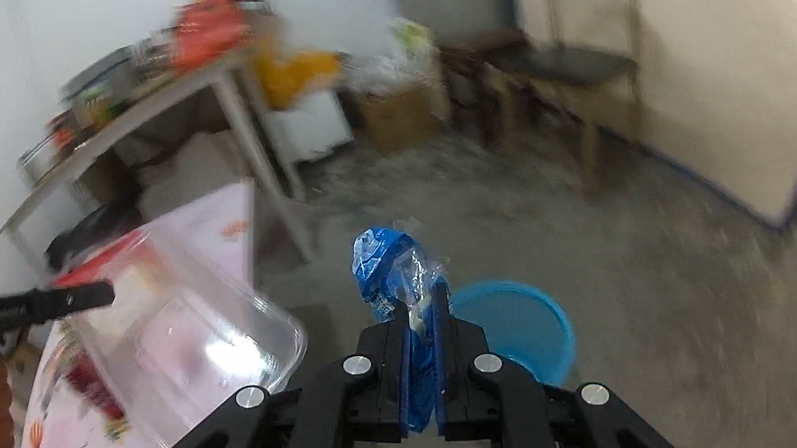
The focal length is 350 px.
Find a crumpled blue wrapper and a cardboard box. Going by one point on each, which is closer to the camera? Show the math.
Crumpled blue wrapper: at (383, 264), depth ≈ 13.7 cm
Cardboard box: at (394, 112), depth ≈ 150.3 cm
Comparison: 13.7 < 150.3
Closer: crumpled blue wrapper
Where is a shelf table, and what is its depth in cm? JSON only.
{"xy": [157, 106], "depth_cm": 71.1}
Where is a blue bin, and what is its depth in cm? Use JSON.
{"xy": [530, 332], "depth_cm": 63.1}
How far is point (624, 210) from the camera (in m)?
0.958
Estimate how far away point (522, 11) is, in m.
1.510
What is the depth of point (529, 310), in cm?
60.3
